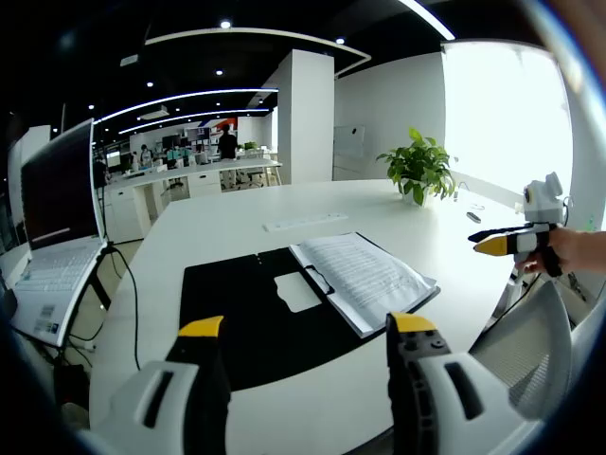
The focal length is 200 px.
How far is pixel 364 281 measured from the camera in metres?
0.374

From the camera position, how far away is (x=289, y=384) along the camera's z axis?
197 mm

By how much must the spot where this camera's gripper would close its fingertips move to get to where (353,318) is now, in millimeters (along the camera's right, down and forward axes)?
(74, 88, 174)

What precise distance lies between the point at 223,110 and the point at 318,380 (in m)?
7.298

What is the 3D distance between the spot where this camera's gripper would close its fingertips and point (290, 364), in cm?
17.1

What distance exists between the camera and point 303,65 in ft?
7.537

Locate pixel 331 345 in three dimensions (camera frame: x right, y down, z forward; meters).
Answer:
(0.039, 0.174, 0.255)

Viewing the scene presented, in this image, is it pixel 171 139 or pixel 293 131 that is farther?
pixel 171 139

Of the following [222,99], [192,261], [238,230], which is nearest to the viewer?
[192,261]

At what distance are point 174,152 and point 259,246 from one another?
5.671 meters

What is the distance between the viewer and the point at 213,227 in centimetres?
63.3

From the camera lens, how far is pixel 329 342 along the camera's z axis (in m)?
0.260

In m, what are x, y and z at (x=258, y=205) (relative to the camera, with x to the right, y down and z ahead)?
(-0.202, -0.096, 0.849)

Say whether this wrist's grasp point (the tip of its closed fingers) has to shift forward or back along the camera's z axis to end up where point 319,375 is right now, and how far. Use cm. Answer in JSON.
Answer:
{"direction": "forward", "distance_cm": 9.4}

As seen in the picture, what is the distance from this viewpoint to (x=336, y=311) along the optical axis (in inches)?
12.54

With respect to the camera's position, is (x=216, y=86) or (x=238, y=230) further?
(x=216, y=86)

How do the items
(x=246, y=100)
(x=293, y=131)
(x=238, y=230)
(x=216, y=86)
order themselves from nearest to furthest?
(x=238, y=230) < (x=293, y=131) < (x=216, y=86) < (x=246, y=100)

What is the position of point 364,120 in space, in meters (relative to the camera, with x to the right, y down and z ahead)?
(1.038, -1.883, 3.071)

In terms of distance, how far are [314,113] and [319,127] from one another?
0.798 feet

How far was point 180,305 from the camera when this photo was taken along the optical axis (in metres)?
0.307

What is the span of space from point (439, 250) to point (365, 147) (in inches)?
122.34

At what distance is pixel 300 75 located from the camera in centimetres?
235.4

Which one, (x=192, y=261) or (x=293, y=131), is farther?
(x=293, y=131)

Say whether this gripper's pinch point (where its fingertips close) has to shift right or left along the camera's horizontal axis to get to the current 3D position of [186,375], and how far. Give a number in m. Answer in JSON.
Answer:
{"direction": "left", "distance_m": 0.047}

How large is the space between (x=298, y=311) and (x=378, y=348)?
0.146 metres

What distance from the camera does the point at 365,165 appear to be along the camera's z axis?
3223 mm

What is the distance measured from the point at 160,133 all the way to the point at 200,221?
22.817 ft
